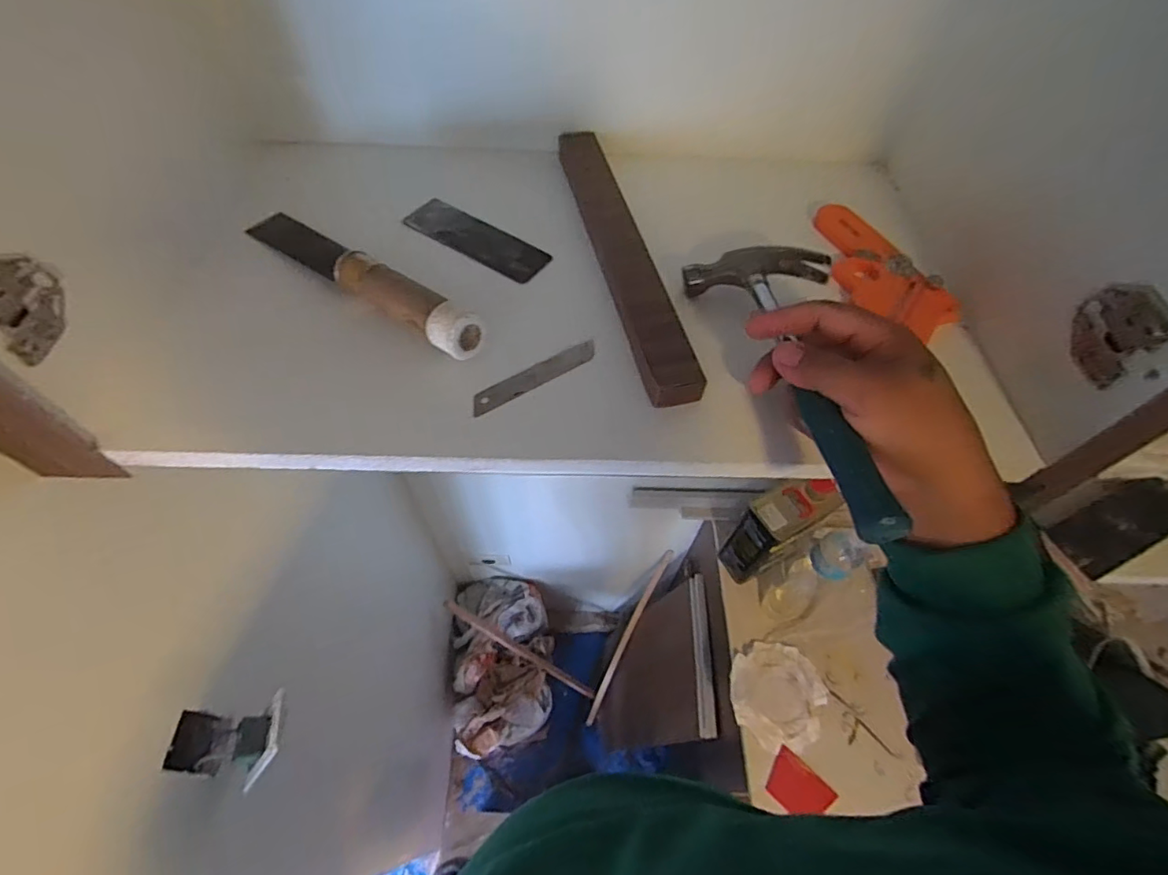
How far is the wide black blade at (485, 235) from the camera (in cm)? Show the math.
Opposite edges: (416, 208), (541, 271)
Real size across the line of sight ≈ 11.7 cm
Size in the image = sqrt((541 - 416)^2 + (271 - 208)^2) = 140 px
Focal length ≈ 540 px
Depth = focal length * real size / size in the image = 540 * 11.7 / 140 = 45.1 cm
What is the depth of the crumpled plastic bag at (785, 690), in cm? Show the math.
Opposite edges: (773, 642), (773, 753)
Real size across the line of sight ≈ 20.0 cm
Size in the image = 753 - 642 = 111 px
Depth = focal length * real size / size in the image = 540 * 20.0 / 111 = 97.3 cm
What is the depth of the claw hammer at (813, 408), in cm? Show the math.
Opposite edges: (715, 261), (909, 534)
Real size across the line of sight ≈ 20.9 cm
Size in the image = sqrt((909 - 715)^2 + (534 - 261)^2) = 335 px
Depth = focal length * real size / size in the image = 540 * 20.9 / 335 = 33.7 cm
